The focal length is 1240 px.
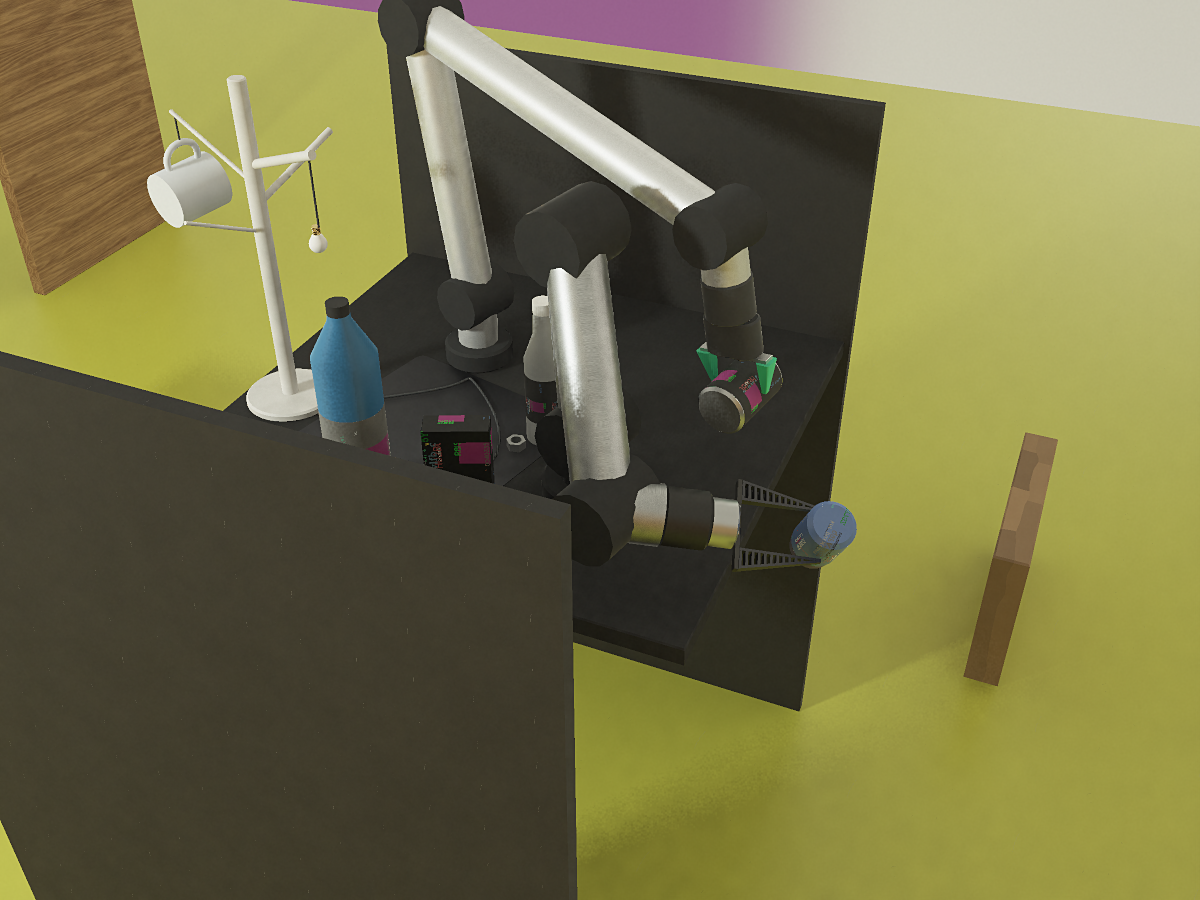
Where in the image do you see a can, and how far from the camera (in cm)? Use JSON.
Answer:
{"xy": [735, 396], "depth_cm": 165.6}

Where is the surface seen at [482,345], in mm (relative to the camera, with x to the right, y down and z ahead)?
(-190, -169, 2014)

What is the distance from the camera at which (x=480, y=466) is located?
1623mm

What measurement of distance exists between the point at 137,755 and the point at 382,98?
457.5 centimetres

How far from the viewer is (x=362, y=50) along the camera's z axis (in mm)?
6099

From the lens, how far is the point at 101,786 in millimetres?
1523

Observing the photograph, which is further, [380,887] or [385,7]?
[385,7]

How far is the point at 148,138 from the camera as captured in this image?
14.321 feet

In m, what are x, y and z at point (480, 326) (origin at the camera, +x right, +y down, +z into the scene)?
(-0.192, -0.198, 1.992)

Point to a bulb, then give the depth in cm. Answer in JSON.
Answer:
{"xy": [317, 240], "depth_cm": 170.3}

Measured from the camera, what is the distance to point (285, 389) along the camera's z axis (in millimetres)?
1938

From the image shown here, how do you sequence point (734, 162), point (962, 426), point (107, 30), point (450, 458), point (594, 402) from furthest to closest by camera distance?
point (107, 30), point (962, 426), point (734, 162), point (450, 458), point (594, 402)

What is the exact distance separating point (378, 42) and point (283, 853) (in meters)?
5.43

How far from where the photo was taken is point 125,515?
1.19 m

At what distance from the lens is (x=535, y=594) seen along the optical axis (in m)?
1.01

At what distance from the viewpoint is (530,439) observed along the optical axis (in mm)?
1861

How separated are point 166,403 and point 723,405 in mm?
800

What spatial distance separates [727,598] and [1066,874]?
31.90 inches

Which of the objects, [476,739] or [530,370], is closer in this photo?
[476,739]
